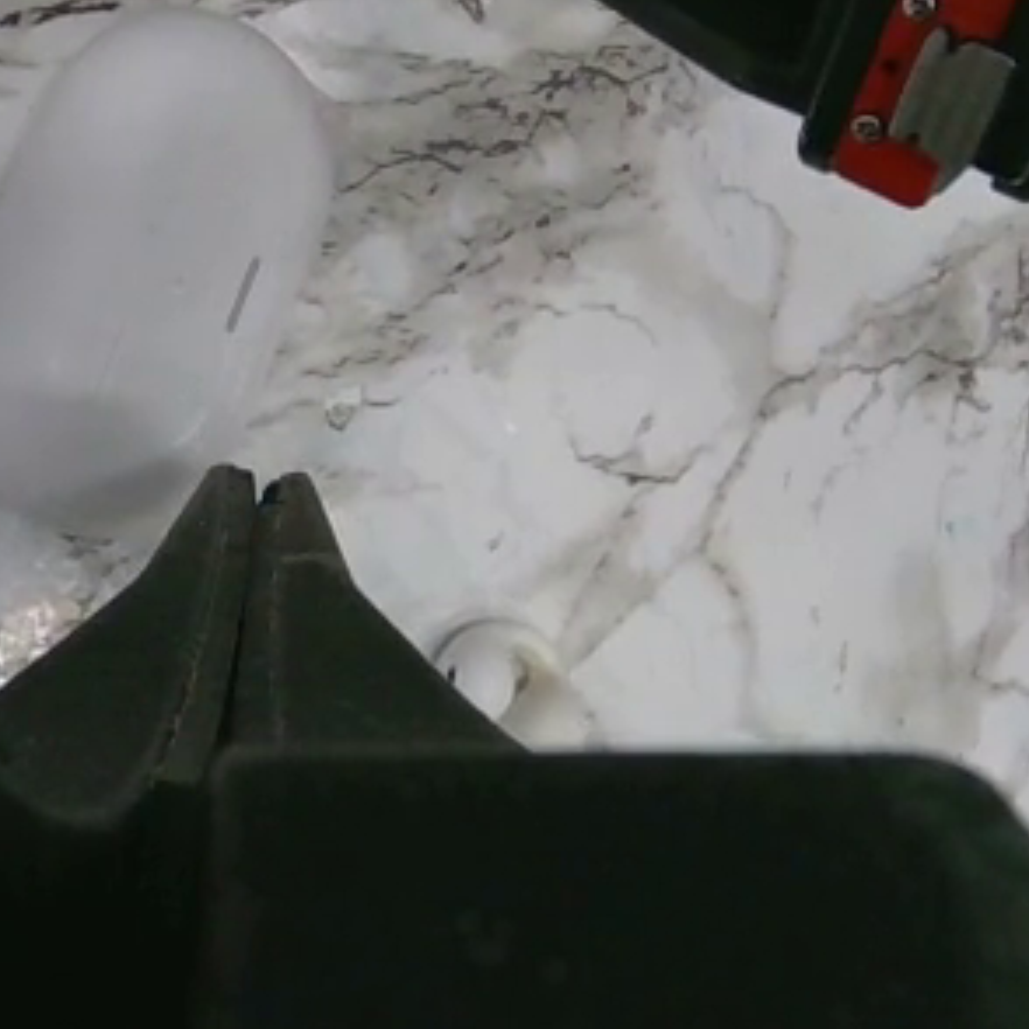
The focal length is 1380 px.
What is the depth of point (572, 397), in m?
0.233
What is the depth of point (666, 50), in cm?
24.5
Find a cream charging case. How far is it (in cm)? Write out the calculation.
Pixel: (162, 197)
Opposite edges: (32, 517), (243, 25)
Size in the image = √((243 − 32)² + (517 − 25)²) = 535 px
Real size ≈ 6.6 cm
Distance = focal length × real size / size in the image = 1380 × 6.6 / 535 = 17.0 cm
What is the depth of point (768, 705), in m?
0.264
